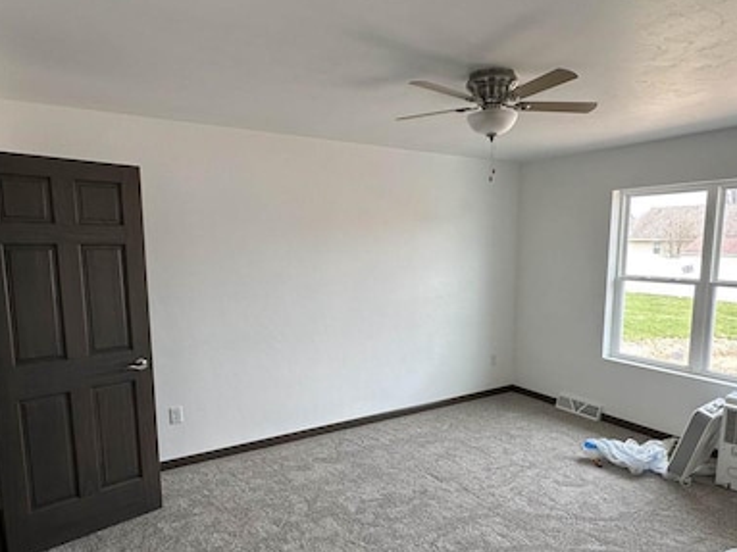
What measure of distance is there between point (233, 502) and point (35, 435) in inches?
45.8

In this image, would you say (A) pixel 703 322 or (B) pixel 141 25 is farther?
(A) pixel 703 322

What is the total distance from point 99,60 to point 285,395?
2.63 m

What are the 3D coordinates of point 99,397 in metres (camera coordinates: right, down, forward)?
(-1.51, 0.70, 2.86)

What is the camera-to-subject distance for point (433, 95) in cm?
298

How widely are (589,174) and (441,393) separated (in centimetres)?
251

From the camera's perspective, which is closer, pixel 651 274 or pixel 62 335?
pixel 62 335

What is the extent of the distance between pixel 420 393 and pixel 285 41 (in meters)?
3.50

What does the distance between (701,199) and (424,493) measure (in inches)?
121

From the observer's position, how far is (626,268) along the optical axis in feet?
14.5

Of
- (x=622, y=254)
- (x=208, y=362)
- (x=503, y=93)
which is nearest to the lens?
(x=503, y=93)

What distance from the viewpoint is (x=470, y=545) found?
2623 millimetres

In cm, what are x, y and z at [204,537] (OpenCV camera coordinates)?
(-91, 147, 274)

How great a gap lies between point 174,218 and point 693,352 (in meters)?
4.06

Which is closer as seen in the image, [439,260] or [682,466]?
[682,466]

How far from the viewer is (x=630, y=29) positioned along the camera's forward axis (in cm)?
207

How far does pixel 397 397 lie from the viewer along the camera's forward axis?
4702 millimetres

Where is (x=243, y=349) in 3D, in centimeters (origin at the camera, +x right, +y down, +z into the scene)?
(-96, 59, 391)

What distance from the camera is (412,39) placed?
2.19 m

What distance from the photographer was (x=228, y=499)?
3158 mm

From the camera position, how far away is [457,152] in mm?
4747

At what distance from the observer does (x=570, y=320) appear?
4811 mm

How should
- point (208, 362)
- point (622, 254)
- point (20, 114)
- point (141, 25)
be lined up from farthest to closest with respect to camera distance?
point (622, 254), point (208, 362), point (20, 114), point (141, 25)
